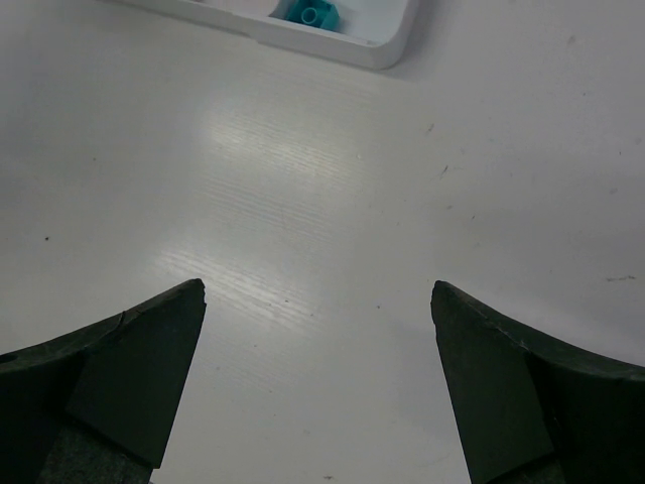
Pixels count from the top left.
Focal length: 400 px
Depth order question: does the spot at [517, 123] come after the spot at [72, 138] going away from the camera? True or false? false
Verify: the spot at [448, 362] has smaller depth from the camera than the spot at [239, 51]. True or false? true
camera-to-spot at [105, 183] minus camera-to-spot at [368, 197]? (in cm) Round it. about 6 cm
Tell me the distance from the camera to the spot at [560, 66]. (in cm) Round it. about 30 cm
